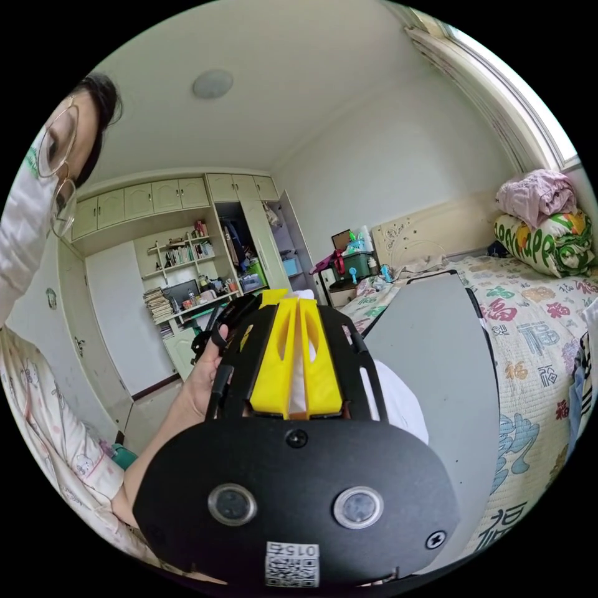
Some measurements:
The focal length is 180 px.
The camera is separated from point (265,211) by 5.047 meters.
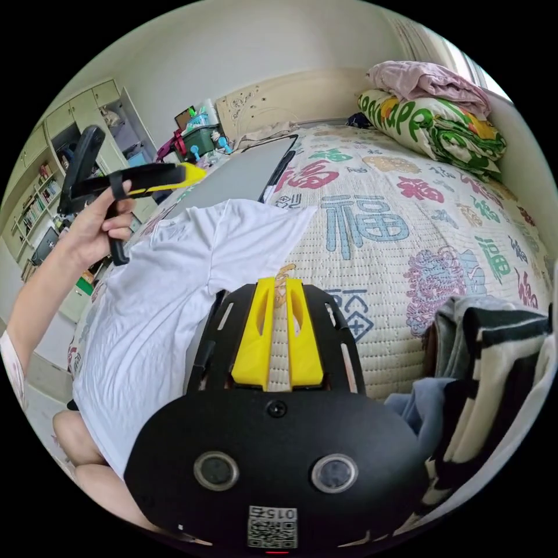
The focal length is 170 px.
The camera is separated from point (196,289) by 0.388 meters.
